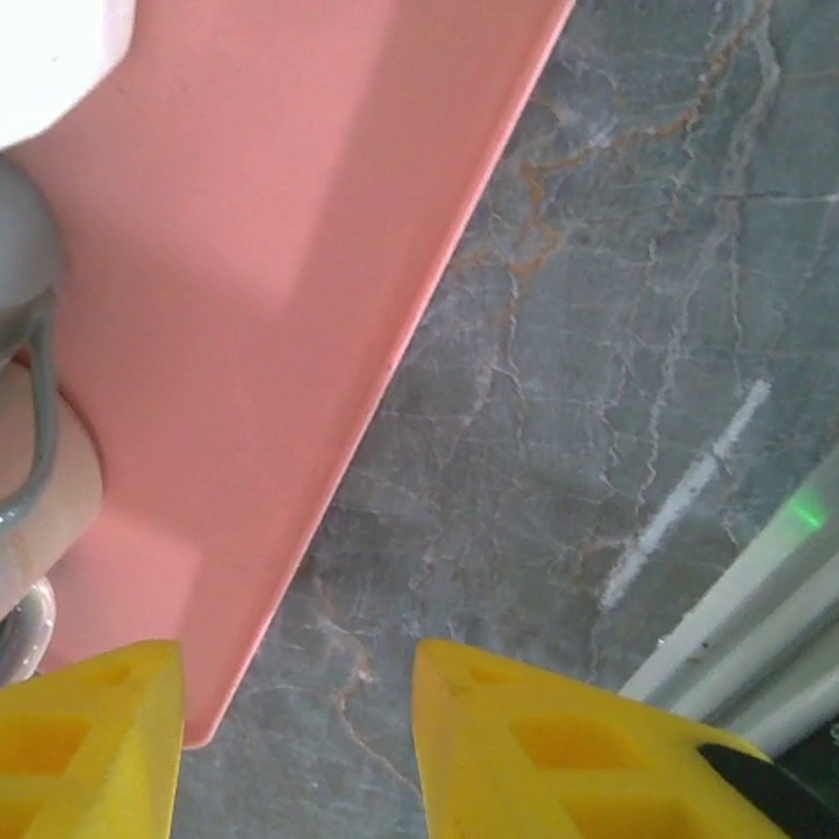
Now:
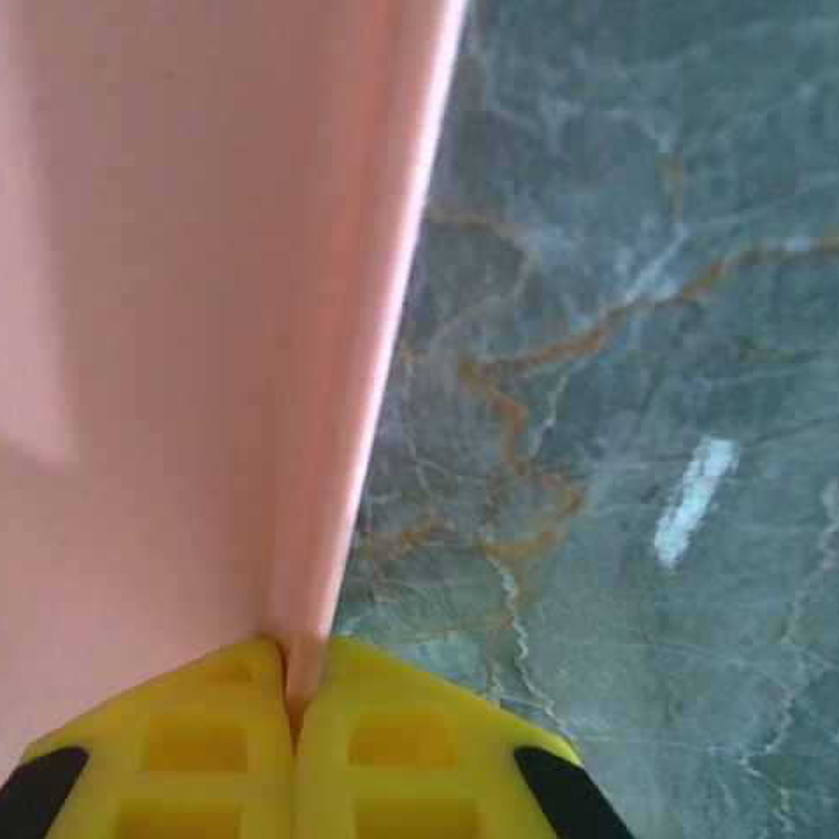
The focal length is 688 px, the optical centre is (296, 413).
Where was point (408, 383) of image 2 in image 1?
[498, 173]
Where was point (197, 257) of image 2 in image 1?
[429, 99]
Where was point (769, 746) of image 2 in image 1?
[613, 401]
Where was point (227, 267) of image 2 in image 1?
[441, 106]
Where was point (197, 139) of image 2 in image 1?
[449, 50]
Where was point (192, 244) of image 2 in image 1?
[429, 93]
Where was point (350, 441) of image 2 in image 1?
[470, 189]
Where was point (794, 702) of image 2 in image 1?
[627, 370]
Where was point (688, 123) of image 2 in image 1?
[622, 80]
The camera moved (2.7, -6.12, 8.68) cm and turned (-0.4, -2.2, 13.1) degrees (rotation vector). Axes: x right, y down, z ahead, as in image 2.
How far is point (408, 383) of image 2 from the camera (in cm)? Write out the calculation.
Same point in image 1: (498, 173)
Lens distortion: small
With the camera's turn undone = (498, 173) rotated by (0.4, 2.2, -13.1) degrees = (466, 122)
Disparity in y = 122 - 383 = -261 px
Pixels from centre = 122 - 413 = -291 px
Depth = (focal length * move down - pixels from centre * move ahead) / disparity = (688 * (-6.12) - (-291) * 8.68) / (-261) = (-4210.56 - (-2525.88)) / (-261) = -1684.68 / (-261) = 6.5 cm
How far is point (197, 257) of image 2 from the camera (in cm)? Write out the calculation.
Same point in image 1: (429, 99)
Lens distortion: small
With the camera's turn undone = (429, 99) rotated by (0.4, 2.2, -13.1) degrees = (381, 66)
Disparity in y = 66 - 257 = -191 px
Pixels from centre = 66 - 413 = -347 px
Depth = (focal length * move down - pixels from centre * move ahead) / disparity = (688 * (-6.12) - (-347) * 8.68) / (-191) = (-4210.56 - (-3011.96)) / (-191) = -1198.6 / (-191) = 6.3 cm
